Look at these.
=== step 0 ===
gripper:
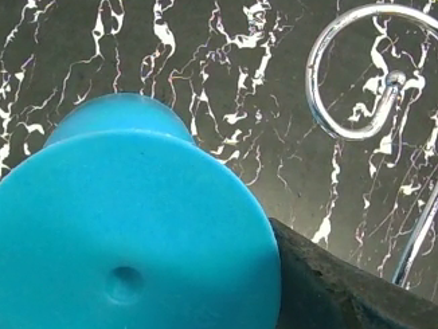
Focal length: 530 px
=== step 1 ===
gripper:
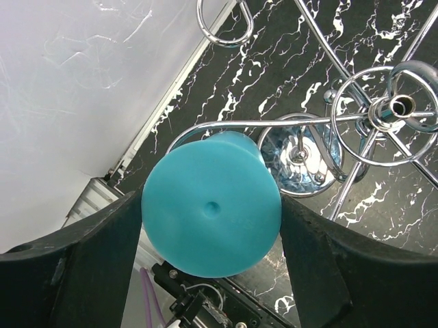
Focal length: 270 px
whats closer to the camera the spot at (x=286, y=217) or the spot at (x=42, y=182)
The spot at (x=286, y=217).
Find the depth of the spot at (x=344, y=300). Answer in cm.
7 cm.
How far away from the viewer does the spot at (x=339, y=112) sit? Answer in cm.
45 cm.
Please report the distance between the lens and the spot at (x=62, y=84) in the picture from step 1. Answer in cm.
32 cm.
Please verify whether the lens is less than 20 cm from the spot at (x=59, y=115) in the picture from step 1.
No.
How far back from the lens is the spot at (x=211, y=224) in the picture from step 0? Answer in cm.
13 cm.
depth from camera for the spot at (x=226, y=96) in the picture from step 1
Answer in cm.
48 cm.
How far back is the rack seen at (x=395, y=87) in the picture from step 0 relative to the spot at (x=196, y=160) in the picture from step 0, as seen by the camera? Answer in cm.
43 cm.
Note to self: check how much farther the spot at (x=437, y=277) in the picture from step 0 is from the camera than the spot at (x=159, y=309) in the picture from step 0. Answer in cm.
42 cm.
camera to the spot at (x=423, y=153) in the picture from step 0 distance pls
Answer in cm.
56 cm.
